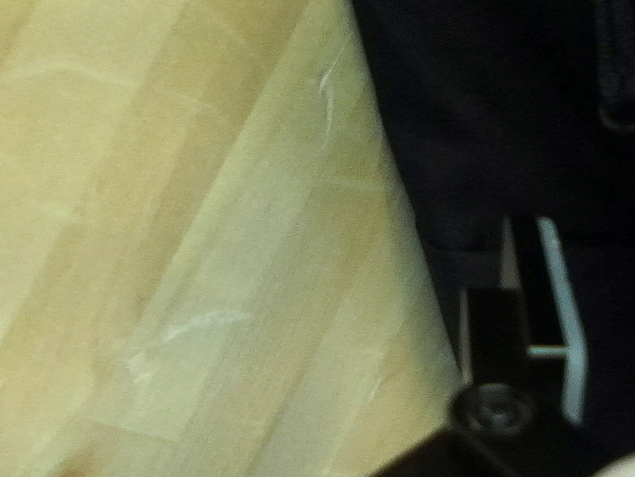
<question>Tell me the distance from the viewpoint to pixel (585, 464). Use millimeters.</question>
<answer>100 millimeters</answer>
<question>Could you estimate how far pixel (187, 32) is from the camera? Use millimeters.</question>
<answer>218 millimeters</answer>
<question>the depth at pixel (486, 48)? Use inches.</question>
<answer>8.9 inches</answer>
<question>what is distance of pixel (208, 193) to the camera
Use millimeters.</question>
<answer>233 millimeters</answer>
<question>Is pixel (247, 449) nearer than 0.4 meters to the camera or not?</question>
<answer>yes</answer>
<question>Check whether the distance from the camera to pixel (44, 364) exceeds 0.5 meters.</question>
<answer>no</answer>
